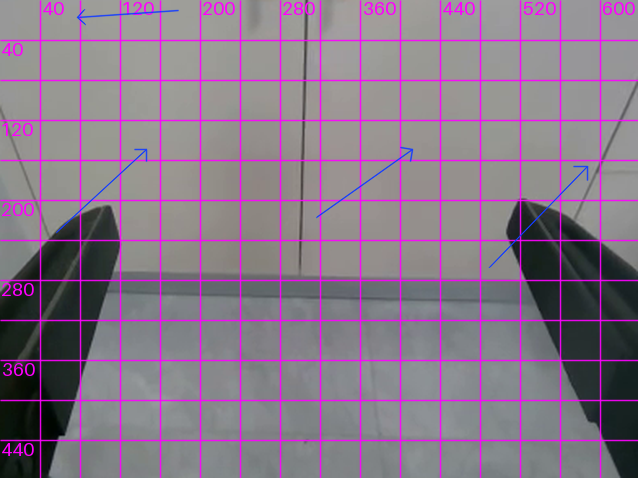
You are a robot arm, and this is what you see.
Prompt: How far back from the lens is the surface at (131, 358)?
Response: 91.5 cm.

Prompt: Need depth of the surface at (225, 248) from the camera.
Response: 88.2 cm.

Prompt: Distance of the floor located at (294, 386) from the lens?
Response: 89.5 cm.

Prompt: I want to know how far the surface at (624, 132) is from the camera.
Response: 75.2 cm.

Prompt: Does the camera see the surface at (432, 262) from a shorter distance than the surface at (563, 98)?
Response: No.

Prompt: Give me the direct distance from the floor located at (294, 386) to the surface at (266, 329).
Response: 13.1 cm.

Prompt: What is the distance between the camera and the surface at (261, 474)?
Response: 78.1 cm.

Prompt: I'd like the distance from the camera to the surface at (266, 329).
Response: 98.0 cm.

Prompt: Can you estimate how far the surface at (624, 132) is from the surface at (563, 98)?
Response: 11.2 cm.

